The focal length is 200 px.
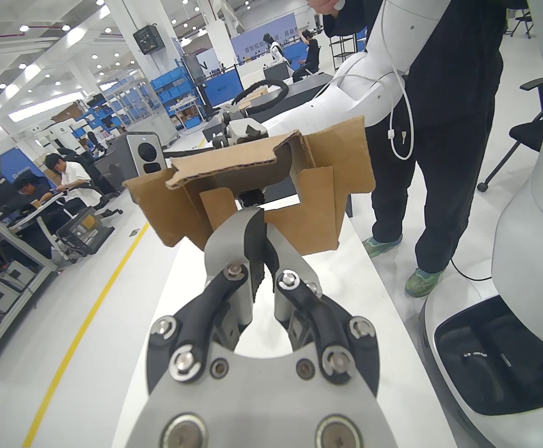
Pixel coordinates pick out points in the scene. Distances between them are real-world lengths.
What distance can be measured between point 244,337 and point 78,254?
310.9 cm

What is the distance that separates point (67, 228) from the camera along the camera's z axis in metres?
2.192

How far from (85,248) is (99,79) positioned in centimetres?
542.9

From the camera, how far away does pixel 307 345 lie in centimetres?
6.4

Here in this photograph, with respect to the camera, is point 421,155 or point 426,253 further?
point 426,253

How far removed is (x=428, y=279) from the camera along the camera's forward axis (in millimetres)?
954

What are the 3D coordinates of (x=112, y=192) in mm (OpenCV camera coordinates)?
(-2746, -618, 3538)

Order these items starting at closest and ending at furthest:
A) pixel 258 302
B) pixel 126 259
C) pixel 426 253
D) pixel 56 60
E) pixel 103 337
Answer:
pixel 258 302, pixel 426 253, pixel 103 337, pixel 126 259, pixel 56 60

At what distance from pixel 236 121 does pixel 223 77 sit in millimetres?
6086

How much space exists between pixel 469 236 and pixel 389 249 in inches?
18.08

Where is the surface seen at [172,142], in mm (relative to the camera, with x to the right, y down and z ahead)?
(-2282, -2071, 4893)

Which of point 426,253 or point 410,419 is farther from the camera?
point 426,253

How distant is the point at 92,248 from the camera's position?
2379mm

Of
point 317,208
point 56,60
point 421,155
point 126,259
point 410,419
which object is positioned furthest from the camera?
point 56,60

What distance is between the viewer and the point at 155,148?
0.202 m

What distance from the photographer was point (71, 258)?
2423 millimetres

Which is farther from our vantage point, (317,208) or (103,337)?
(103,337)

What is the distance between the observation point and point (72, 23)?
3845 mm

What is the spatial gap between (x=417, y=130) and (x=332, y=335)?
77.2cm

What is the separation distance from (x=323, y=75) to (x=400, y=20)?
3.250ft

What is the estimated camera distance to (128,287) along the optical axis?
1.723m

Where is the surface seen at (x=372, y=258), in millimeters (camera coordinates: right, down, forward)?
(655, 192, 1226)

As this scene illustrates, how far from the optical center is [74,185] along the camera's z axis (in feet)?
8.093
